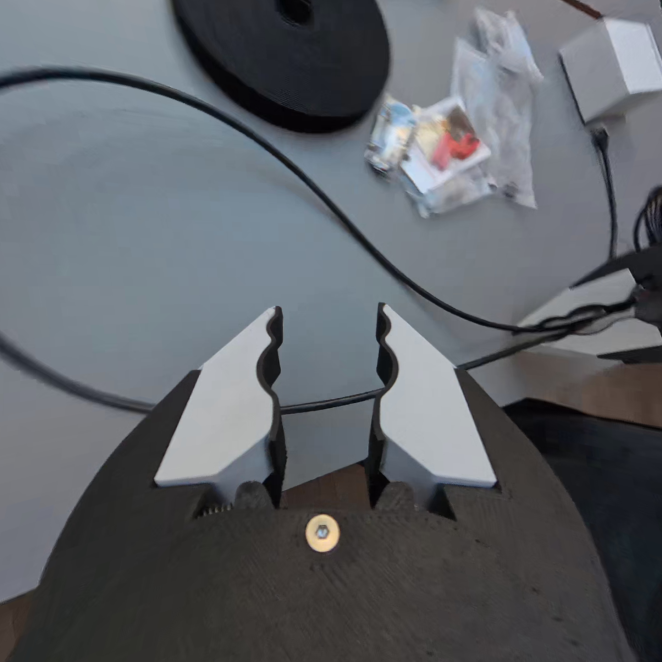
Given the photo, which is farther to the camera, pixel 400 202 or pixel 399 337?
pixel 400 202

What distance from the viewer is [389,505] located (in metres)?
0.057

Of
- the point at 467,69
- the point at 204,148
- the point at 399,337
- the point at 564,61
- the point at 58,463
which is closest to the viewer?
the point at 399,337

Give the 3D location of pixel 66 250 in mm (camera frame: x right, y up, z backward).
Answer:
(-162, 49, -176)

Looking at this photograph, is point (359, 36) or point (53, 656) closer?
point (53, 656)

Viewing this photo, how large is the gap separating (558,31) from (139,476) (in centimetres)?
74.1

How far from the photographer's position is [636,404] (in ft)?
5.961

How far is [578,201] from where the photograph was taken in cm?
41.2

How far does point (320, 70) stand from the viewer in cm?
24.0

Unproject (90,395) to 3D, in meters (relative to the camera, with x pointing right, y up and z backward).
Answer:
(-0.143, -0.039, -0.171)

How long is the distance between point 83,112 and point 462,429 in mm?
283

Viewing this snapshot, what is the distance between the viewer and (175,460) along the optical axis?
0.217 feet

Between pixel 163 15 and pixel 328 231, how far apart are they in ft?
0.639

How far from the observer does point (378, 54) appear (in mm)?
268

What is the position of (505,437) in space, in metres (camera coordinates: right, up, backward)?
(0.043, -0.027, -0.070)

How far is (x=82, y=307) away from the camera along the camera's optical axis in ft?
0.577

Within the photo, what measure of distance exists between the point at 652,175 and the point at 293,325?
2.428 ft

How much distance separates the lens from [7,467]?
6.06 inches

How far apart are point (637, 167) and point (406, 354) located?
28.09 inches

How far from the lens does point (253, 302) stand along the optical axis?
21.6 cm

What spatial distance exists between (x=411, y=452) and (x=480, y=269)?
306 mm

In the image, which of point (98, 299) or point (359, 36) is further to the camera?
point (359, 36)

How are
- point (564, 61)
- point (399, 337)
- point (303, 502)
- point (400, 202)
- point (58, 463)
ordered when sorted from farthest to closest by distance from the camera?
point (564, 61) > point (400, 202) > point (303, 502) > point (58, 463) > point (399, 337)
